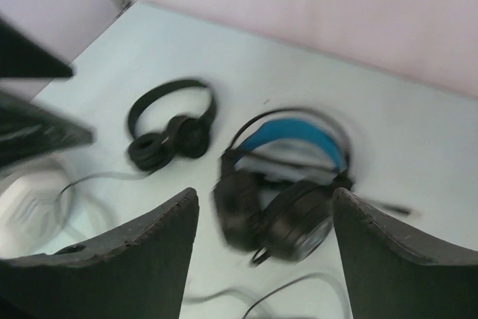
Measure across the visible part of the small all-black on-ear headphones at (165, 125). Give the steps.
Real size ≈ 15.3 cm
Opposite edges: (131, 136), (216, 109)
Size in pixels = √((216 − 131)² + (136 − 109)²) = 89 px
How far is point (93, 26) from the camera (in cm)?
72.7
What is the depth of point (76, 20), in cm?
68.9
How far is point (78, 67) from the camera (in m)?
0.633
